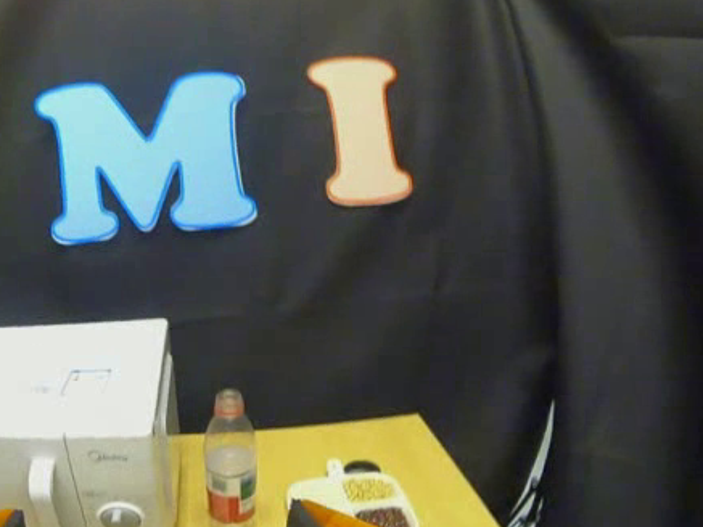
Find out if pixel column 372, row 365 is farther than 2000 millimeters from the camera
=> no
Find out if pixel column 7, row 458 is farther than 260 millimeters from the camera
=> yes
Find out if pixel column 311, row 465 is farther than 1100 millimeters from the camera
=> no
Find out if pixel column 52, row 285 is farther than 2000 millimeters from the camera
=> no
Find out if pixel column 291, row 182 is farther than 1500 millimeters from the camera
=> no
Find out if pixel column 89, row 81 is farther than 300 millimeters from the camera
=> yes
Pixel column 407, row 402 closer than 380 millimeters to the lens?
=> no
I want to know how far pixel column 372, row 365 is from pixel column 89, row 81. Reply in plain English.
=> Estimated: 735 millimeters.
